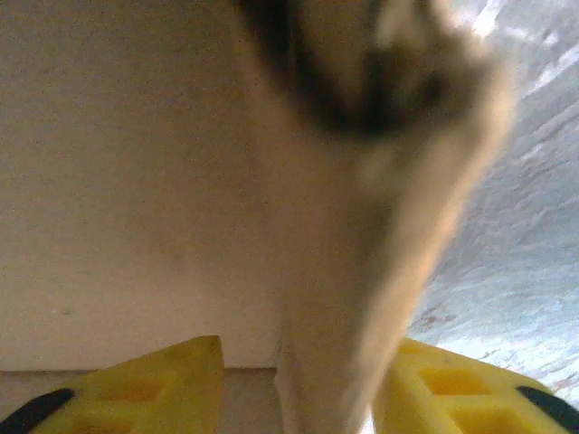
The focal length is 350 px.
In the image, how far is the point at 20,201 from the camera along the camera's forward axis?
8.6 cm

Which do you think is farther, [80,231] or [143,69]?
[80,231]

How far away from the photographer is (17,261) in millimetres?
103

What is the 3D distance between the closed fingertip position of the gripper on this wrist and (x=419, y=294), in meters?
0.05

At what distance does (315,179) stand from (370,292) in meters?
0.04

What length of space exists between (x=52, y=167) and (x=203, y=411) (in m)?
0.06

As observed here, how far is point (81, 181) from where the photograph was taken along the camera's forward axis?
0.08 meters

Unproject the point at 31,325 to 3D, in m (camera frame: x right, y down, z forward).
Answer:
(-0.097, 0.040, 0.131)

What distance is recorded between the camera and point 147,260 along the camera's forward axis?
104 mm

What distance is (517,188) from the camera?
8.6 cm

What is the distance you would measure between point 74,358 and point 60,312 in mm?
42

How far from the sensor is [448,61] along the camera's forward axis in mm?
61

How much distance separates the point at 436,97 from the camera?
6.5 centimetres

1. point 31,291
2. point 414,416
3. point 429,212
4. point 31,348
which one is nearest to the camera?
point 414,416

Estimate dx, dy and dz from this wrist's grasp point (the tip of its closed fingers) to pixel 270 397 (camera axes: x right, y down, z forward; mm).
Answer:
(-9, 41, 57)

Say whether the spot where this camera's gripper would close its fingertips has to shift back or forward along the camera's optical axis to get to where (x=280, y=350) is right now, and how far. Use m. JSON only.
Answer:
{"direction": "forward", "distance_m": 0.056}

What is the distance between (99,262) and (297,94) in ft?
0.26

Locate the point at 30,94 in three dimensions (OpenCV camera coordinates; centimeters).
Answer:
(-5.0, -2.3, 6.7)

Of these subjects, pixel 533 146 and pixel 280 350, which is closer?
pixel 533 146

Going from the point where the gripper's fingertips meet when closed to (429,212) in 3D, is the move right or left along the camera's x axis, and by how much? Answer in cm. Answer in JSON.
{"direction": "right", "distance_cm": 3.2}

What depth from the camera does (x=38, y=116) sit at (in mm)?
70

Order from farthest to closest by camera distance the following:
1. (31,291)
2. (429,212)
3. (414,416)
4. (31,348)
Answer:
(31,348) > (31,291) > (429,212) > (414,416)

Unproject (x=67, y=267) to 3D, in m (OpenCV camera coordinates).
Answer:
(-0.067, 0.015, 0.106)

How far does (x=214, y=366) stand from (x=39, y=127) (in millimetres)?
66

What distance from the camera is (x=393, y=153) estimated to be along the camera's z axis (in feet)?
0.23

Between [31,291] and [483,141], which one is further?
[31,291]

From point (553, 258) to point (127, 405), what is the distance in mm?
119
